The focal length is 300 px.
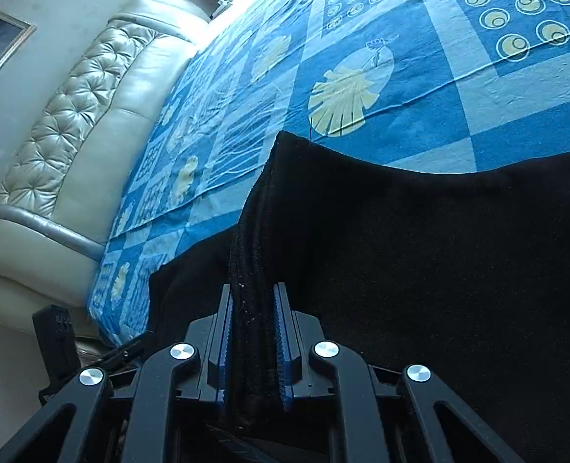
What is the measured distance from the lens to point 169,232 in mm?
538

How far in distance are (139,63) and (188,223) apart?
1180 mm

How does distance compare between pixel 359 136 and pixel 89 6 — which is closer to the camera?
pixel 359 136

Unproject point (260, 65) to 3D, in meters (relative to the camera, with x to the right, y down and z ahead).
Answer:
(-0.042, -0.332, 0.532)

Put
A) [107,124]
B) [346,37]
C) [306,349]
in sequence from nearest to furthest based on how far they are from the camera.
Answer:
[306,349]
[346,37]
[107,124]

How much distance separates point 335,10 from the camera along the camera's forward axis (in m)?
0.40

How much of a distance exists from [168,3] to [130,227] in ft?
4.82

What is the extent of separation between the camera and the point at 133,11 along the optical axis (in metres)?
1.17

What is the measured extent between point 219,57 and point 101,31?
3.569 feet

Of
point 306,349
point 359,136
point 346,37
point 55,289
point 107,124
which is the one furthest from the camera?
point 107,124

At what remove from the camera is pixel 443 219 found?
0.489 feet

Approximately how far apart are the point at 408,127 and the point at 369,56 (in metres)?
0.13

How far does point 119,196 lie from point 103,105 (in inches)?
17.23

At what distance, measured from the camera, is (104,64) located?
107.7 cm

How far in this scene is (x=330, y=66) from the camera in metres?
0.34

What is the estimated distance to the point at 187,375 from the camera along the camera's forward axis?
0.233 feet

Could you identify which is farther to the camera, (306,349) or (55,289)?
(55,289)

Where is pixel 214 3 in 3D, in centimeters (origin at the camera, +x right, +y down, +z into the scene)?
(-50.7, -177.8, 178.3)

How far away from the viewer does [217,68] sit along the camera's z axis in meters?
0.81

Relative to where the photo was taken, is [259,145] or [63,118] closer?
[259,145]

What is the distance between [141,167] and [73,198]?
0.30 m

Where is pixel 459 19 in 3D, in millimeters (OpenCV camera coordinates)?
(178, -200, 199)

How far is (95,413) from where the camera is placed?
0.05 metres
